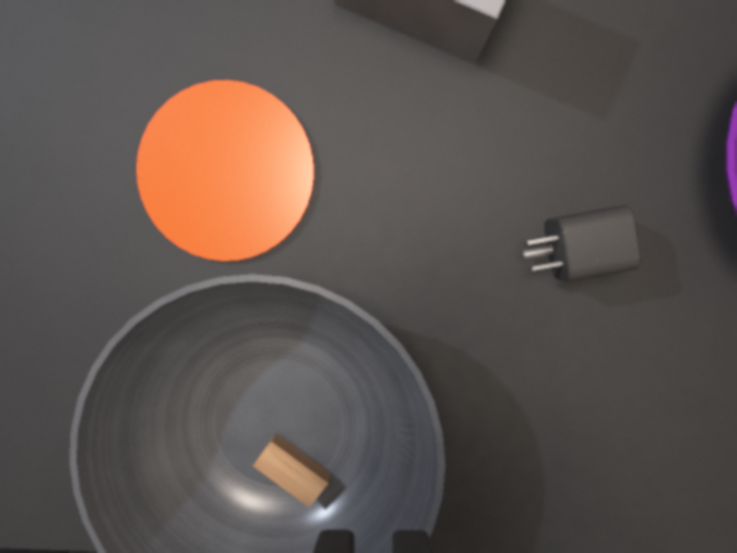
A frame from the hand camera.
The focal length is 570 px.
[request] The block at (292, 470) — depth? Report lengths in centimeters.
[reply] approx. 29.1 cm
[request] Can you tell how far pixel (115, 378) is from the camera? Report lengths in centimeters.
[reply] approx. 26.5 cm
[request] How far off is the plug at (589, 244) from whoever took this picture? Report lengths in centimeters.
[reply] approx. 26.4 cm
[request] Distance between the bowl at (226, 403) and the block at (292, 470) please
Report lengths in centimeters.
[reply] approx. 5.0 cm
